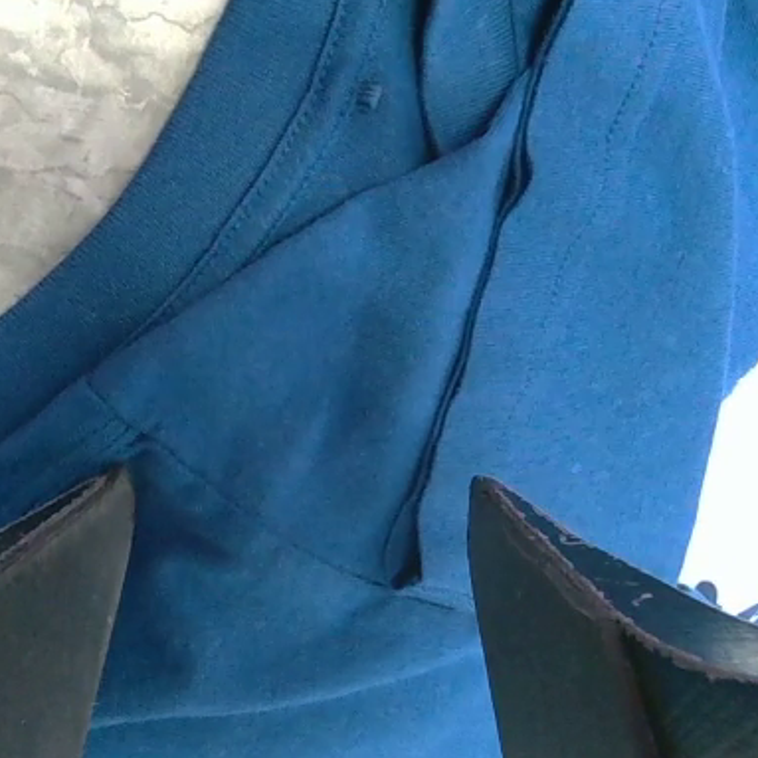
If I wanted my jaws lined up with the blue cloth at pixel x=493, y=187, how far would I slide sideways?
1) left by 38 mm
2) right by 38 mm
2

Tell me how far into the scene the blue cloth sits, measured from the camera.
1) 360 mm
2) 233 mm
3) 151 mm
3

